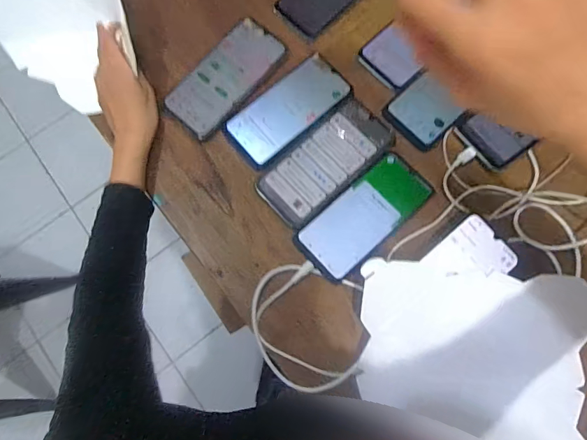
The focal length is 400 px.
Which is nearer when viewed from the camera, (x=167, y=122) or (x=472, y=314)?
(x=472, y=314)

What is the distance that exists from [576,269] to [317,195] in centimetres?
30.2

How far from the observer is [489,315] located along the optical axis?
0.45m

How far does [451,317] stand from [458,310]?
0.033 feet

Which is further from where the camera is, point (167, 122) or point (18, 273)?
point (18, 273)

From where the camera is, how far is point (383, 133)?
49.4 cm

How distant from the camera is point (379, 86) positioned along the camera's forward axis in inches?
20.19

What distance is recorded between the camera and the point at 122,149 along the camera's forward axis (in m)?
0.46

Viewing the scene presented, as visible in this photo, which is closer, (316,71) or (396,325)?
(396,325)

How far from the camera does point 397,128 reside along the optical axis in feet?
1.66

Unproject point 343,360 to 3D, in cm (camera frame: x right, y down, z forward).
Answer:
(5.4, 15.4, 44.7)

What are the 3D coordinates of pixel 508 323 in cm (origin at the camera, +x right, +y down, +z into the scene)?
(22.9, 11.0, 44.7)

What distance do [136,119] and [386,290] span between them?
1.126ft

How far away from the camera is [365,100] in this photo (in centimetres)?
51.3

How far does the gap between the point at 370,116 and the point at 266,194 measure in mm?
159

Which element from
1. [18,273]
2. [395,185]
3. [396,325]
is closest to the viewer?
[396,325]

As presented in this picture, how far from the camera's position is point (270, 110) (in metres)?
0.50

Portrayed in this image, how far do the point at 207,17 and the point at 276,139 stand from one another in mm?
207

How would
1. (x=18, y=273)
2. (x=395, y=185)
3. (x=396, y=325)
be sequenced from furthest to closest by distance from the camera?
(x=18, y=273) → (x=395, y=185) → (x=396, y=325)

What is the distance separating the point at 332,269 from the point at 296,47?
0.29 metres

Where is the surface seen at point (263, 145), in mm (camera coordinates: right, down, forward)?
(-38, -92, 495)

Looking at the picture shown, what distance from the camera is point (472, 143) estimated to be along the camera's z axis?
49.4cm

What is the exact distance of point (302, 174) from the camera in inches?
19.17
